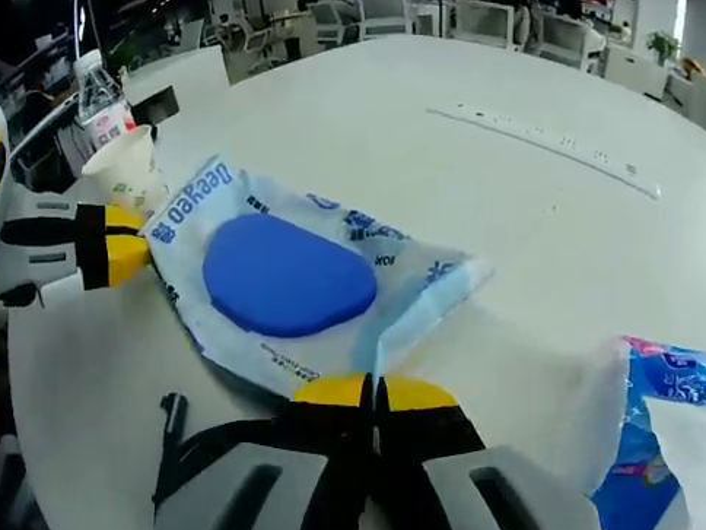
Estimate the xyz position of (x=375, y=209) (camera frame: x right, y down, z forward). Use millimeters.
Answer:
(17, -41, 225)

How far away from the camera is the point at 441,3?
6.718ft

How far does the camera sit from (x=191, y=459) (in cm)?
11.5

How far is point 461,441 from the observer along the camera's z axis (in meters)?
0.068

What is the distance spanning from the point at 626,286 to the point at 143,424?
0.317 m

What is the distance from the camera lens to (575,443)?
10.3cm

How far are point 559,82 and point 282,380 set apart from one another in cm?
69.4

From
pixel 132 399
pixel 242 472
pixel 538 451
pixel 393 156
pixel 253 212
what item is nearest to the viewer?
pixel 242 472

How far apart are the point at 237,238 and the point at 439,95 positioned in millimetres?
349

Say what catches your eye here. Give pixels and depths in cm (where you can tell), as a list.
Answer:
- long white power strip (546, 145): 27.2 cm
- blue tissue packet (684, 444)

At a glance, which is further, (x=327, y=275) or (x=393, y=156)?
(x=393, y=156)

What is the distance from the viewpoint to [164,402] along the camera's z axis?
13.5 centimetres

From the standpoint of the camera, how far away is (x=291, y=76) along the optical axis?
0.517 m

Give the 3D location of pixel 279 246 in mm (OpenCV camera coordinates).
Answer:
(-44, -11, 183)

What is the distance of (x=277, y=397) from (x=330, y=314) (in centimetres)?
5.0

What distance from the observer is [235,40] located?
327.4cm

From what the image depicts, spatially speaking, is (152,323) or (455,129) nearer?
(152,323)

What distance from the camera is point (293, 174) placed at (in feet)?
0.881
